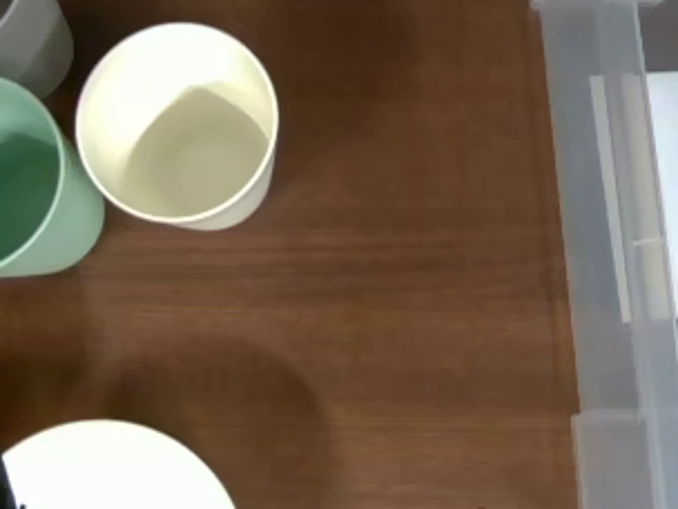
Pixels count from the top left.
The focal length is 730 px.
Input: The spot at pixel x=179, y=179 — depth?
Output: 35.5 centimeters
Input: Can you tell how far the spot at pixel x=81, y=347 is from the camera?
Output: 34.7 centimeters
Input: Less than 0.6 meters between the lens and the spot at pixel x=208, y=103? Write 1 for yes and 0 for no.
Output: 1
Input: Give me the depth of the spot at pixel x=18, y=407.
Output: 34.2 centimeters
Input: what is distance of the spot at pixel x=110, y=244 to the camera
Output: 35.3 centimeters
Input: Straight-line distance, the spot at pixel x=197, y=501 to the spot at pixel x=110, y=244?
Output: 12.7 centimeters
